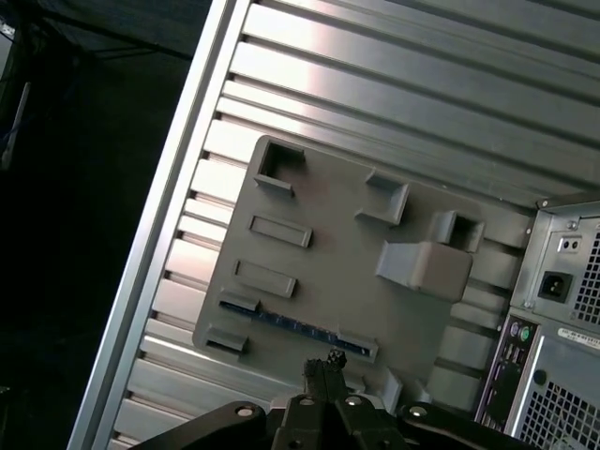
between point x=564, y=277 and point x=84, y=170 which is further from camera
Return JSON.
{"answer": "point x=84, y=170"}
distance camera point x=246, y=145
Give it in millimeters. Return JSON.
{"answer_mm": 354}
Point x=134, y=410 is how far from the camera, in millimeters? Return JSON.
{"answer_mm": 348}
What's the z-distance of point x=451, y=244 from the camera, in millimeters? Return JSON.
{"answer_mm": 331}
